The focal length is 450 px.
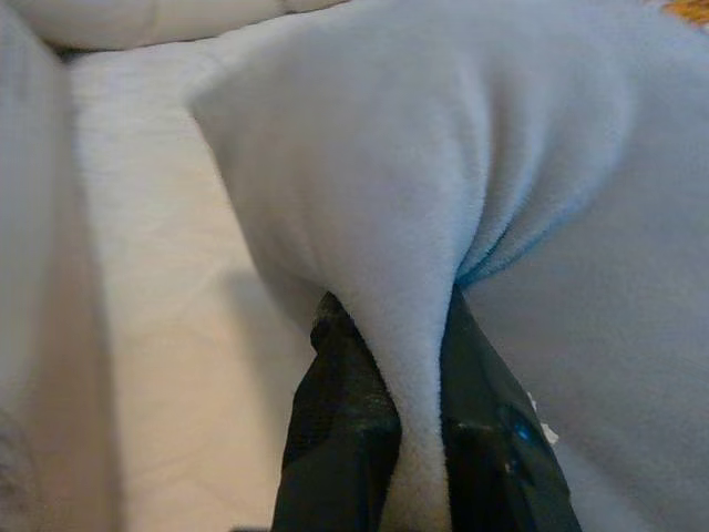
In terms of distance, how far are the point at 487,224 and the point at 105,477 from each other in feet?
0.899

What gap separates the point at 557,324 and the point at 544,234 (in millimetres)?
21

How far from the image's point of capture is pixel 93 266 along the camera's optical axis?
42.9 centimetres

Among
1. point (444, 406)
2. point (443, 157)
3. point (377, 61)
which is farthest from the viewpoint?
point (377, 61)

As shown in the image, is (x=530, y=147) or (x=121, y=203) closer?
(x=530, y=147)

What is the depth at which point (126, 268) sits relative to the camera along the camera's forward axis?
0.423 m

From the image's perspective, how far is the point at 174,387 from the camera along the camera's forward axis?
331mm

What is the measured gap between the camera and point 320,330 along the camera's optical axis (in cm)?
7.2

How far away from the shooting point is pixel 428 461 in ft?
0.197

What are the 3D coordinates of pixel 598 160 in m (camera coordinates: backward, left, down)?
(-0.105, -0.056, -0.025)

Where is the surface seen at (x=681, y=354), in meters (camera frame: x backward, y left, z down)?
(-0.082, -0.059, 0.015)

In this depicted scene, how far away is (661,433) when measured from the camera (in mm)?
75

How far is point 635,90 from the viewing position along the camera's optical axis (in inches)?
4.45

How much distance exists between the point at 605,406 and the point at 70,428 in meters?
0.268

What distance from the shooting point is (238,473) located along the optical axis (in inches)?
11.25

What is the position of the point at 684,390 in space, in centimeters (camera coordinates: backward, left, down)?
(-7.8, -5.6, 2.1)

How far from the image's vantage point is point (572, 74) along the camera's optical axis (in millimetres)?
108

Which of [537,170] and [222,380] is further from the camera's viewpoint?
[222,380]

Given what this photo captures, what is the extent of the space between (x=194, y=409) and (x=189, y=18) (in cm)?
82.9

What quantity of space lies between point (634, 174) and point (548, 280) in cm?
3.6

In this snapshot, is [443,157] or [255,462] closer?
[443,157]

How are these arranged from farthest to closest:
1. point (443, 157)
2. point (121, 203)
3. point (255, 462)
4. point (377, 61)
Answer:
point (121, 203) > point (255, 462) > point (377, 61) > point (443, 157)

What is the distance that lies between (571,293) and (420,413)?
0.169ft
